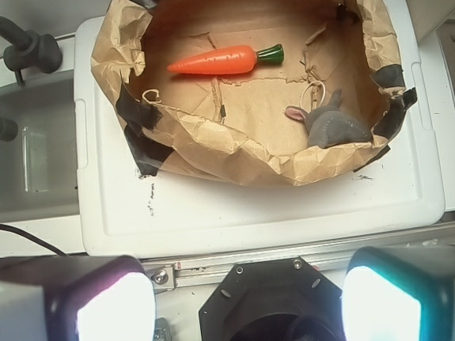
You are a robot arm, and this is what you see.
the carrot span across: 3.0 cm
the white lid depth value: 29.6 cm
the carrot camera depth: 28.4 cm
real distance the carrot @ [221, 59] to the white lid @ [261, 215]: 17.9 cm
